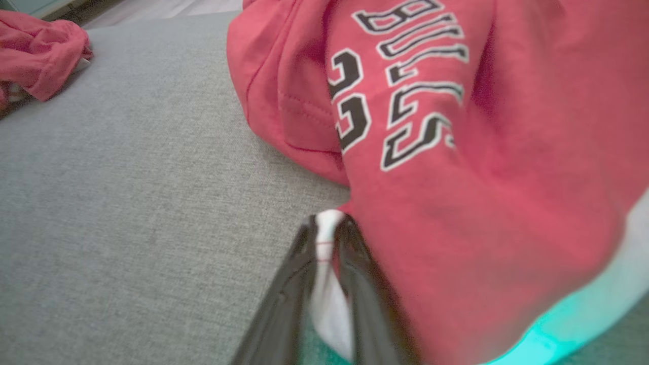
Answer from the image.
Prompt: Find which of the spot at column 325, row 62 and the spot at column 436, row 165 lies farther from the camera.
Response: the spot at column 325, row 62

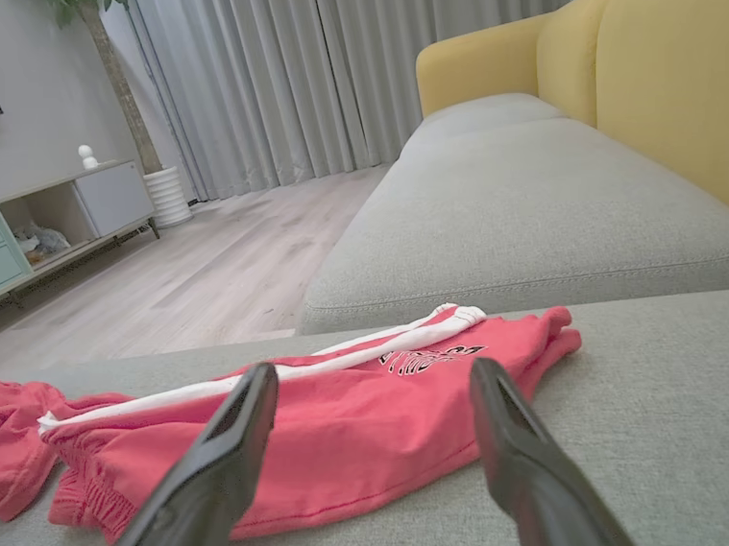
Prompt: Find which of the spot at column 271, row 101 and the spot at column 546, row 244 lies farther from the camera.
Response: the spot at column 271, row 101

